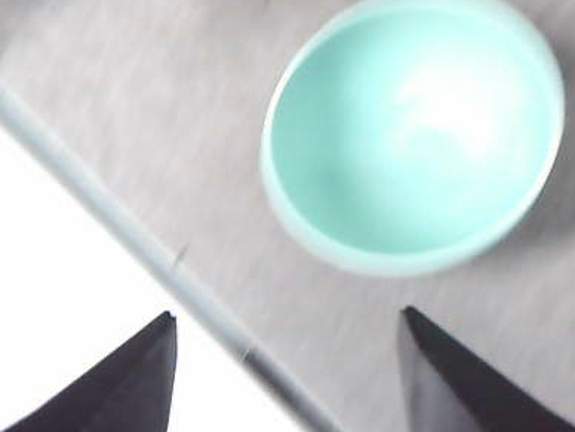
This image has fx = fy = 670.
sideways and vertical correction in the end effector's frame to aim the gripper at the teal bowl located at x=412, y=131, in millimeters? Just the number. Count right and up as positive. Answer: [62, -27]
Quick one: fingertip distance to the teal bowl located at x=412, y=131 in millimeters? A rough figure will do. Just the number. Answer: 215
